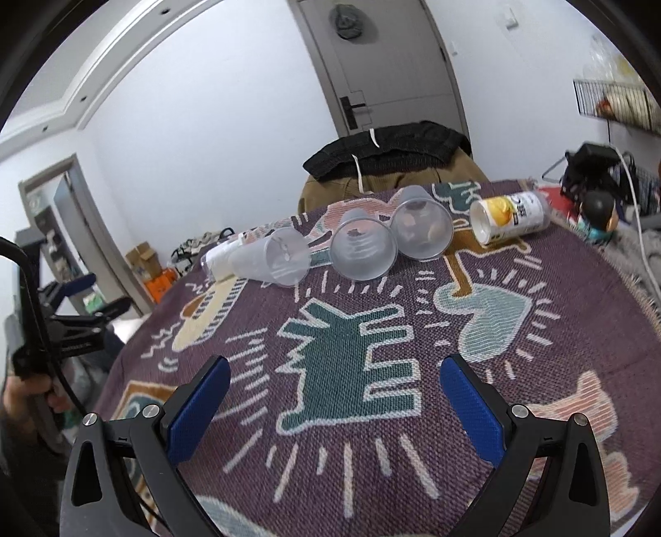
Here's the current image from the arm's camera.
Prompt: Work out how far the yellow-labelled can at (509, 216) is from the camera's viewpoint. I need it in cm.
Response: 27.6 centimetres

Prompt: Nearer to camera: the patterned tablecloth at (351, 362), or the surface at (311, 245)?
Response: The patterned tablecloth at (351, 362)

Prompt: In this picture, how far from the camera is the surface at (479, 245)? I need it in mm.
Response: 323 millimetres

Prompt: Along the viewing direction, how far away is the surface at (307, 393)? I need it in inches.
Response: 8.8 inches

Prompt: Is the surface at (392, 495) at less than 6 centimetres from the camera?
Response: No

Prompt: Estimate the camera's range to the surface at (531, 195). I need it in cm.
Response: 27.4 centimetres

